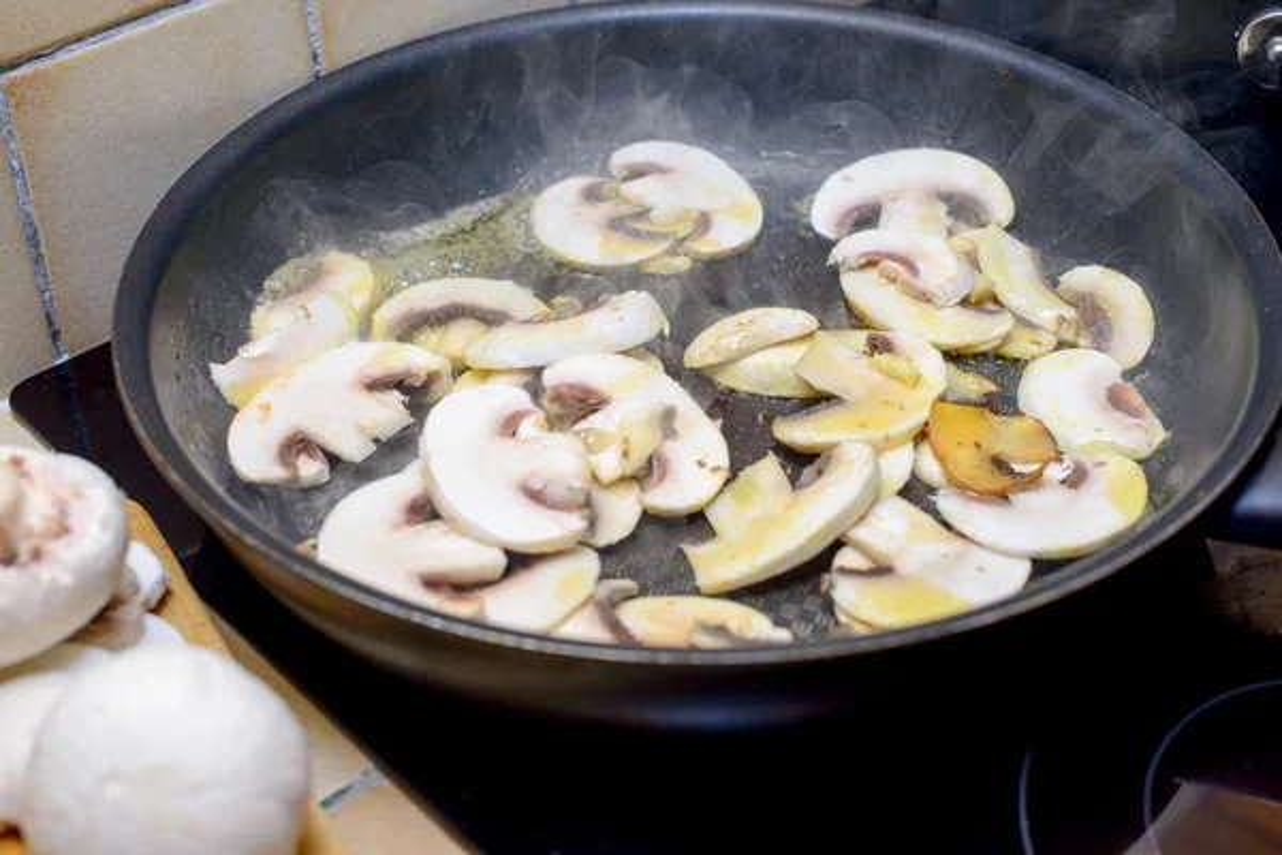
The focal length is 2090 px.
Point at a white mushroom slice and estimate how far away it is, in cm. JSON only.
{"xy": [330, 411], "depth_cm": 48.9}
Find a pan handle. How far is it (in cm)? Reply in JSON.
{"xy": [1253, 501], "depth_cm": 43.9}
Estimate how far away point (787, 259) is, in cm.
56.4
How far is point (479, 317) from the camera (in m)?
0.53
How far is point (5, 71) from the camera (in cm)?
47.3
